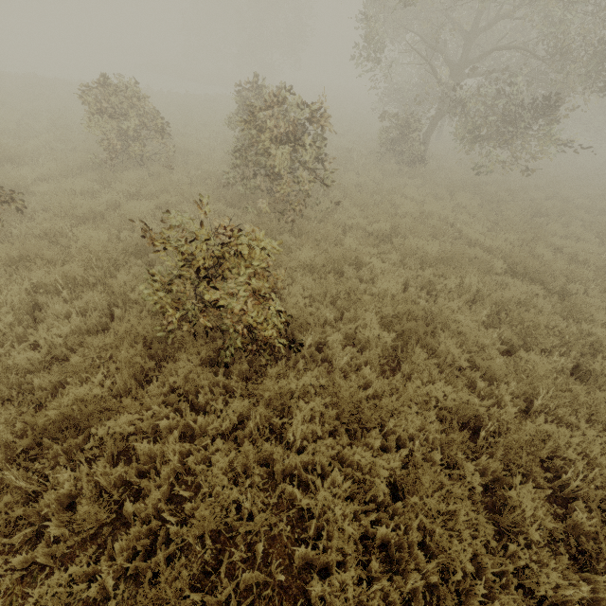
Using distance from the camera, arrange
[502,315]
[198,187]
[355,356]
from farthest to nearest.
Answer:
[198,187] > [502,315] > [355,356]

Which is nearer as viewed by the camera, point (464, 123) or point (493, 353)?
point (493, 353)

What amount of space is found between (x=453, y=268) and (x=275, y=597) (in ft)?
23.7

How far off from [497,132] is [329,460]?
43.3 ft

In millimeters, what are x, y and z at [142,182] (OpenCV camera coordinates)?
(-4374, -3290, 8258)

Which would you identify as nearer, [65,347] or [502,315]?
[65,347]

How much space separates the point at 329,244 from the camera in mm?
7664

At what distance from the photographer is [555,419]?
453cm

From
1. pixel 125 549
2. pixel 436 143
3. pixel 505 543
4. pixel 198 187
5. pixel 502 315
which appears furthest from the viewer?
pixel 436 143

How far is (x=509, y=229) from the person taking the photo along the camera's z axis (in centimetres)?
962

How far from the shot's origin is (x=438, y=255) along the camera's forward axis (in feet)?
26.3

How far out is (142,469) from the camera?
11.2ft

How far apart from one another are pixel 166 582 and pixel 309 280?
479 cm

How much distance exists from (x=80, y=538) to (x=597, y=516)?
5488 mm

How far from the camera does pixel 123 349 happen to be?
398 cm

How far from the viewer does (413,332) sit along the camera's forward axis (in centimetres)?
516

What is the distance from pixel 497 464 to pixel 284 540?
2.64 m

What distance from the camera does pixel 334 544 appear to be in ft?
9.33

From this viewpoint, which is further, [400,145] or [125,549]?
[400,145]
